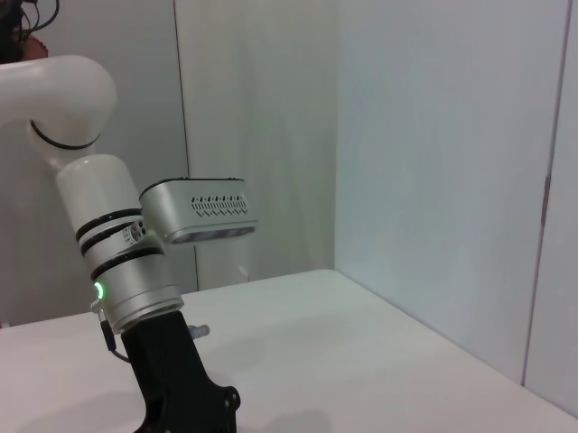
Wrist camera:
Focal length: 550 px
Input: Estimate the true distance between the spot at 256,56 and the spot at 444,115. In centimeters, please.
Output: about 85 cm
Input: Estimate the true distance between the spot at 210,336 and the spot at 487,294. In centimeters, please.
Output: about 33 cm
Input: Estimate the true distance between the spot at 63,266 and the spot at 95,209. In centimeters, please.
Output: about 147 cm
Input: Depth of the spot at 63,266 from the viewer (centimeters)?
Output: about 175 cm
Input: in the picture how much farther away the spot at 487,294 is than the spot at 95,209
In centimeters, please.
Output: about 19 cm
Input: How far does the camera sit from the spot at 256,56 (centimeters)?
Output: about 139 cm
